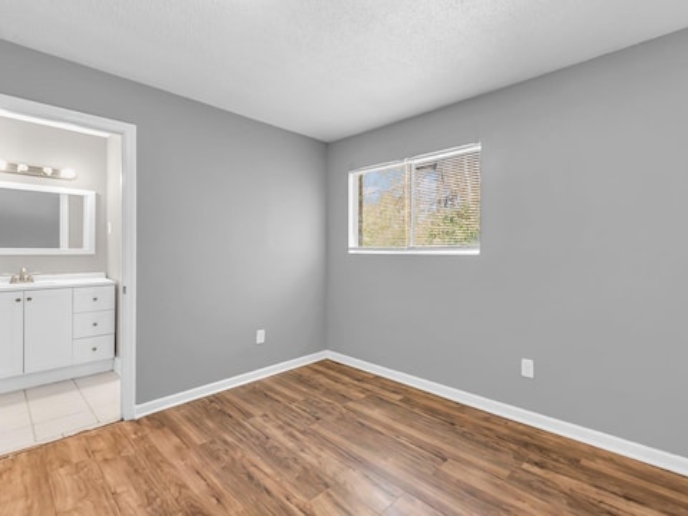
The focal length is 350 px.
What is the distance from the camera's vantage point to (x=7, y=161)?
3.62m

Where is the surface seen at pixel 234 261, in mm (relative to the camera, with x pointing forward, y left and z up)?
(3297, 973, -32)

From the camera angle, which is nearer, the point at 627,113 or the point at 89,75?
the point at 627,113

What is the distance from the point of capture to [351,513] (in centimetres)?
165

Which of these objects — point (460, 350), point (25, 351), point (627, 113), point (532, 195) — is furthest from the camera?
point (25, 351)

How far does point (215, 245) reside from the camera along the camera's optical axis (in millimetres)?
3178

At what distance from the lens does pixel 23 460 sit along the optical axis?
2.23 metres

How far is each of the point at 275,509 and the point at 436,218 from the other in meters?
2.34

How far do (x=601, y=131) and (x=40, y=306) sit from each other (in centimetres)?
463

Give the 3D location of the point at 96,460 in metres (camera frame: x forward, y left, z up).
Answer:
(2.21, 1.43, -1.19)

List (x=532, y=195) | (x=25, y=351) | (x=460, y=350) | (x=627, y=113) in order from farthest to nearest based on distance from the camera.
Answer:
(x=25, y=351), (x=460, y=350), (x=532, y=195), (x=627, y=113)

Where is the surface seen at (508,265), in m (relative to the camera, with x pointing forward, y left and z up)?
(2.48, -1.23, -0.06)

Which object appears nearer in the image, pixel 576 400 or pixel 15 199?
pixel 576 400

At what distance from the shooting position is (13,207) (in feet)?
12.0

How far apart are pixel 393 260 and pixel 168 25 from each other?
7.64 feet

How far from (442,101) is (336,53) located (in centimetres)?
102

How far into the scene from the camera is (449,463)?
1.98 m

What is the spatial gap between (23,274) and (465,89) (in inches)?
168

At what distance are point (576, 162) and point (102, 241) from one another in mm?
4557

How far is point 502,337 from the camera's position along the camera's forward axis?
8.29 feet

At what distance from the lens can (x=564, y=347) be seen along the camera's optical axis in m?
2.21

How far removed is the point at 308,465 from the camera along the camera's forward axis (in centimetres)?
205

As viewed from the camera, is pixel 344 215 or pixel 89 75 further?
pixel 344 215
